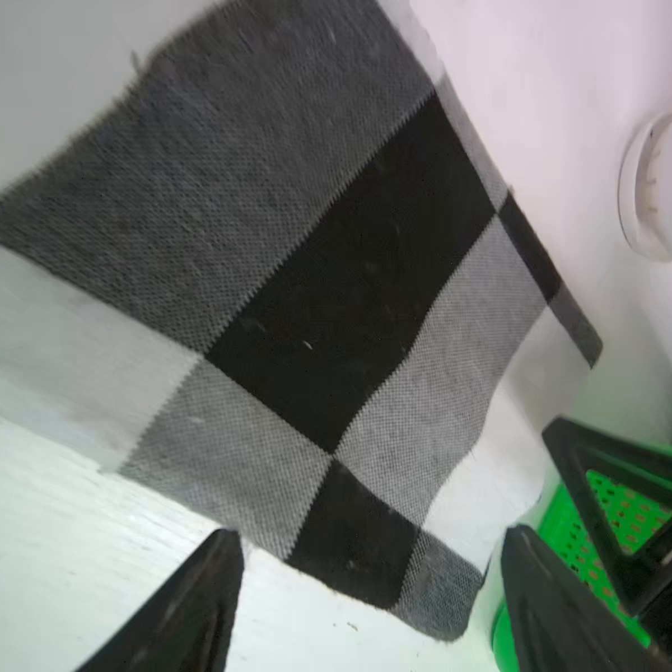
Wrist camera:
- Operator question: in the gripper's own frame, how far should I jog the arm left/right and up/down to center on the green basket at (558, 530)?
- 15.0 cm right, then 18.8 cm down
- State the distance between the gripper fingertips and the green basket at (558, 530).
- ~28.0 cm
